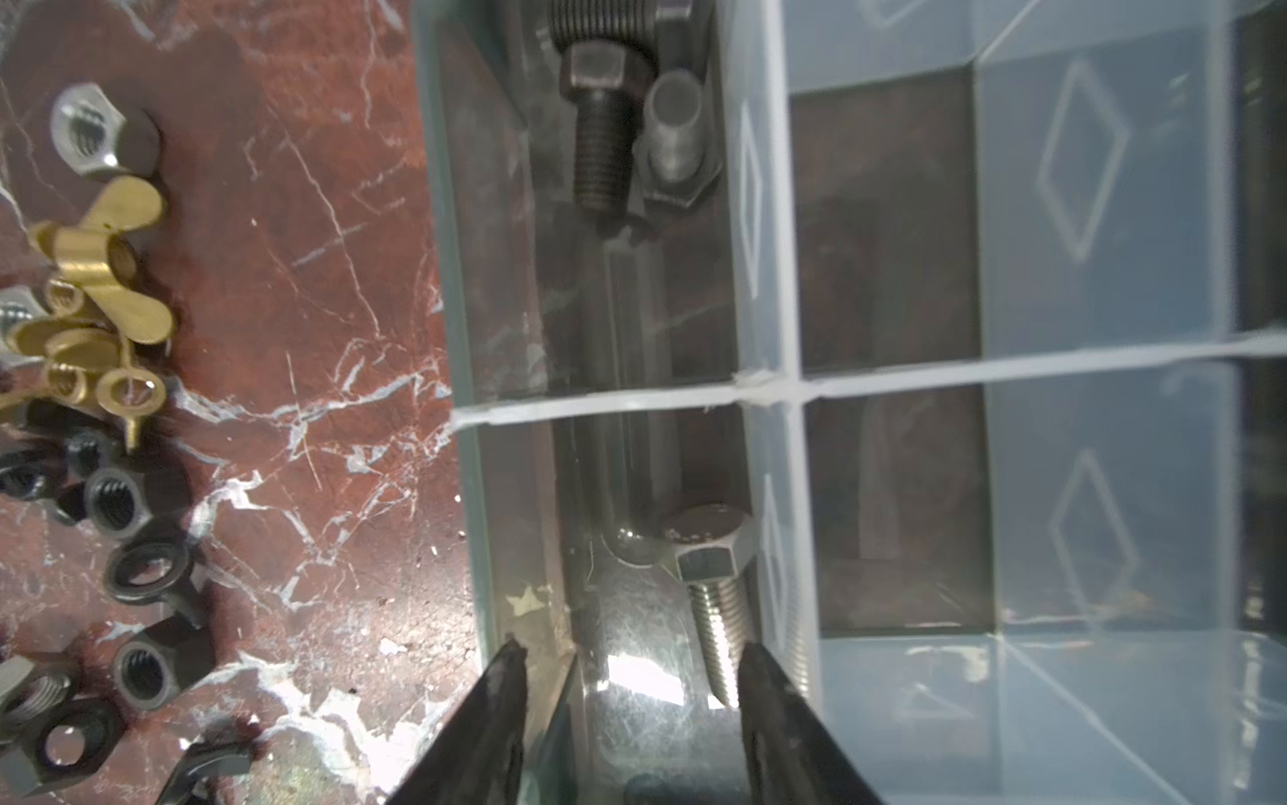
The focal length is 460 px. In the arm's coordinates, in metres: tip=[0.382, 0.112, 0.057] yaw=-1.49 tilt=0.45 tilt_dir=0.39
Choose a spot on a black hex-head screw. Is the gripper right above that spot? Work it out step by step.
Black hex-head screw: pixel (600, 132)
Going straight down, the gripper lands at: (643, 576)
Error right in the picture ≈ -0.010 m
Error up in the picture ≈ 0.117 m
Picture right, in the arm's axes = (cos(yaw), sin(yaw)) = (cos(-1.49), sin(-1.49)) = (0.081, -0.997)
Picture up, in the arm's axes = (-sin(yaw), cos(yaw)) = (0.997, 0.081)
Move = error right · picture right + error up · picture up = -0.010 · (0.081, -0.997) + 0.117 · (0.997, 0.081) = (0.116, 0.019) m
Target = tip + move = (0.382, 0.112) + (0.116, 0.019) = (0.498, 0.131) m
Length of the move = √(0.116² + 0.019²) = 0.118 m
Lined up (within 0.02 m)? 0.118 ≥ 0.02, so no
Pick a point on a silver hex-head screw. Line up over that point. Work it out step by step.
Silver hex-head screw: pixel (712, 593)
Going straight down, the gripper lands at: (643, 576)
Error right in the picture ≈ 0.020 m
Error up in the picture ≈ 0.002 m
Picture right, in the arm's axes = (cos(yaw), sin(yaw)) = (cos(-1.49), sin(-1.49)) = (0.081, -0.997)
Picture up, in the arm's axes = (-sin(yaw), cos(yaw)) = (0.997, 0.081)
Move = error right · picture right + error up · picture up = 0.020 · (0.081, -0.997) + 0.002 · (0.997, 0.081) = (0.004, -0.020) m
Target = tip + move = (0.382, 0.112) + (0.004, -0.020) = (0.386, 0.092) m
Length of the move = √(0.004² + (-0.020)²) = 0.02040 m
Already lined up (within 0.02 m)? 0.02040 ≥ 0.02, so no
